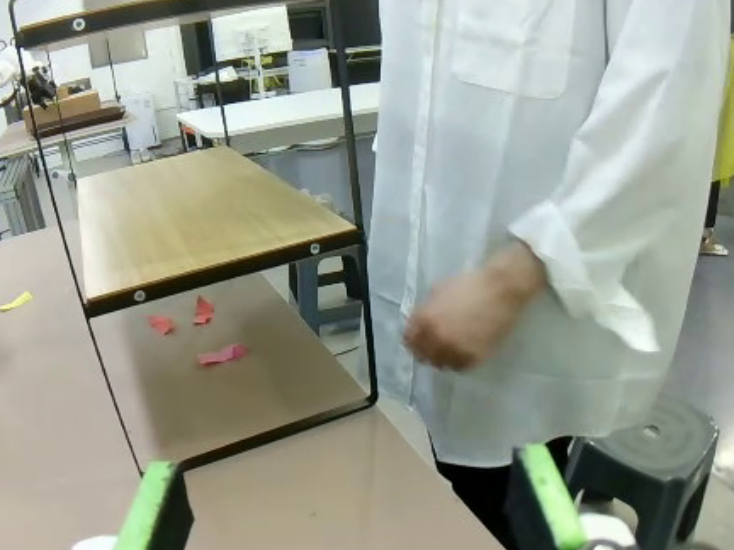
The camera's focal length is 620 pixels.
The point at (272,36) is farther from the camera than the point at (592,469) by 170.8 inches.
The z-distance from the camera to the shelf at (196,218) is 20.0 inches.
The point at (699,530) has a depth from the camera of 48.4 inches.
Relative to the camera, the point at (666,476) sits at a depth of 36.6 inches.
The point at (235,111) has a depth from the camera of 86.4 inches.
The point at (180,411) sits 20.7 inches from the camera.
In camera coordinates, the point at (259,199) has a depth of 21.1 inches.
